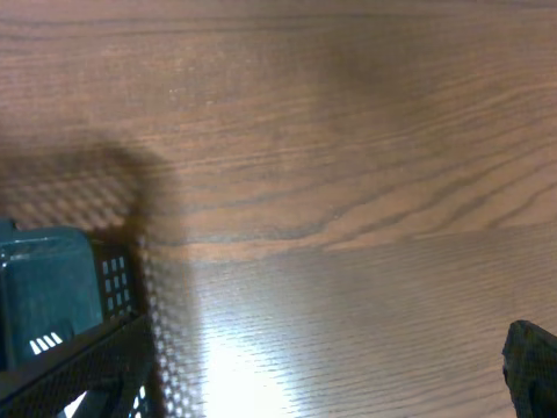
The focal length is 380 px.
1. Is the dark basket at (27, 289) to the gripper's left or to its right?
left
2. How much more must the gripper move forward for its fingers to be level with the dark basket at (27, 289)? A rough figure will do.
7 in
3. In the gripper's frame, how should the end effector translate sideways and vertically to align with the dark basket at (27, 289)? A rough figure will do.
left 9 in / down 4 in
